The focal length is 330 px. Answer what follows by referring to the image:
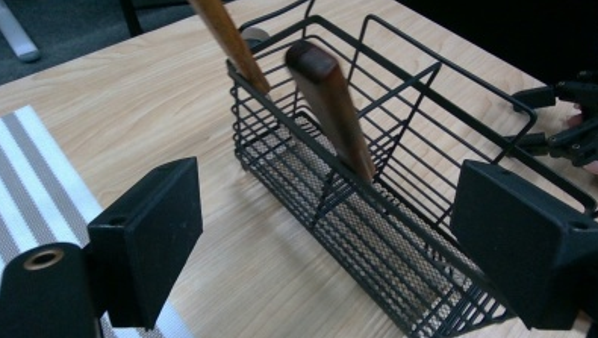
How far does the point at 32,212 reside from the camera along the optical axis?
258mm

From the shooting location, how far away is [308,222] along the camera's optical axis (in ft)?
0.904

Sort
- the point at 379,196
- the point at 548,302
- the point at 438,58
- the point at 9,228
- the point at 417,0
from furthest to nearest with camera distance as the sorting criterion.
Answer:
the point at 417,0 > the point at 9,228 > the point at 438,58 > the point at 379,196 > the point at 548,302

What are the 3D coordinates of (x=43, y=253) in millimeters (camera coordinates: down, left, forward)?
(16, 48, 61)

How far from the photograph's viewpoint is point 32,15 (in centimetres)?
135.9

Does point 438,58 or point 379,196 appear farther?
point 438,58

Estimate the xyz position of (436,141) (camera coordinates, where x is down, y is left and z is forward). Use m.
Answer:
(-0.030, -0.150, 0.357)

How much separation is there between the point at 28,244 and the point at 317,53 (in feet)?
0.903

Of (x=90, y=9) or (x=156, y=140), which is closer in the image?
(x=156, y=140)

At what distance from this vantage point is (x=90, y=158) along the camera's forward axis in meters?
0.293

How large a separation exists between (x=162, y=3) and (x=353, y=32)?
3.916 feet

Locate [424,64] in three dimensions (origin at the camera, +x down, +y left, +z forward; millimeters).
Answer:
(-136, -163, 426)

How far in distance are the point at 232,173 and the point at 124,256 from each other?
0.780 ft

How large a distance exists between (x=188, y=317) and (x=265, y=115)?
203mm

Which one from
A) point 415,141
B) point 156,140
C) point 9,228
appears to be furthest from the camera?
point 415,141

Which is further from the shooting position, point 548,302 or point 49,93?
point 49,93

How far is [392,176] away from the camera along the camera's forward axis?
12.70 inches

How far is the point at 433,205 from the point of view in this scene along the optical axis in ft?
0.998

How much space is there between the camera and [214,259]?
25.3cm

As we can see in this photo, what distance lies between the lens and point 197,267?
0.814 feet

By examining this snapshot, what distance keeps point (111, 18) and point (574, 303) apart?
67.69 inches

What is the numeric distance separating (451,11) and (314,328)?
1.137 metres

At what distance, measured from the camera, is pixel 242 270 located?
25.1cm
